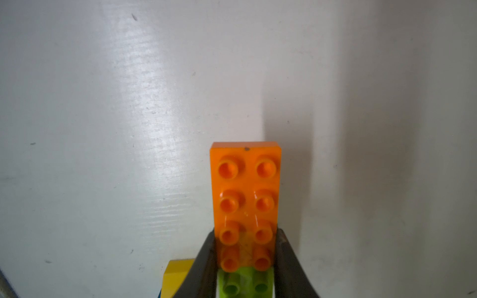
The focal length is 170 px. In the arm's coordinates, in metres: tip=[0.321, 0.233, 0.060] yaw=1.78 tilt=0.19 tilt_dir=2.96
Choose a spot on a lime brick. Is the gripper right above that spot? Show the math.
Lime brick: at (245, 283)
Going straight down, the gripper lands at: (242, 242)
Offset right in the picture: about 0.001 m
Offset up in the picture: about -0.019 m
Picture right, in the arm's axes = (cos(yaw), sin(yaw)) = (cos(1.78), sin(1.78)) = (-0.208, 0.978)
Picture up, in the arm's axes = (-sin(yaw), cos(yaw)) = (-0.978, -0.208)
Move = offset right * picture right + offset up * picture up = 0.001 * (-0.208, 0.978) + (-0.019) * (-0.978, -0.208) = (0.018, 0.005) m
Goal = tip + move = (0.321, 0.233) + (0.018, 0.005) = (0.339, 0.238) m
Distance to move = sqrt(0.018^2 + 0.005^2) = 0.019 m
Lined up (within 0.02 m)? 0.019 < 0.02, so yes
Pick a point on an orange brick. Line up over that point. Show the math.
Orange brick: at (245, 180)
Going straight down, the gripper lands at: (242, 242)
Offset right in the picture: about 0.001 m
Offset up in the picture: about 0.039 m
Picture right, in the arm's axes = (cos(yaw), sin(yaw)) = (cos(1.78), sin(1.78)) = (-0.208, 0.978)
Picture up, in the arm's axes = (-sin(yaw), cos(yaw)) = (-0.978, -0.208)
Move = offset right * picture right + offset up * picture up = 0.001 * (-0.208, 0.978) + 0.039 * (-0.978, -0.208) = (-0.038, -0.007) m
Goal = tip + move = (0.321, 0.233) + (-0.038, -0.007) = (0.283, 0.226) m
Distance to move = sqrt((-0.038)^2 + (-0.007)^2) = 0.039 m
Lined up before the move (within 0.02 m)? 0.039 >= 0.02, so no
